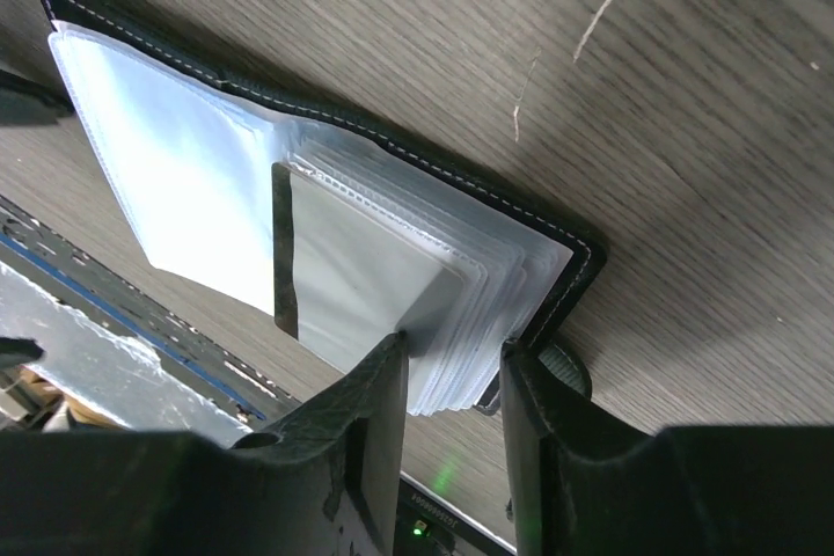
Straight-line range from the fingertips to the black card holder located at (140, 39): 11.1 cm.
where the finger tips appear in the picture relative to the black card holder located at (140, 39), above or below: Below.
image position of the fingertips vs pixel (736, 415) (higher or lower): Higher.
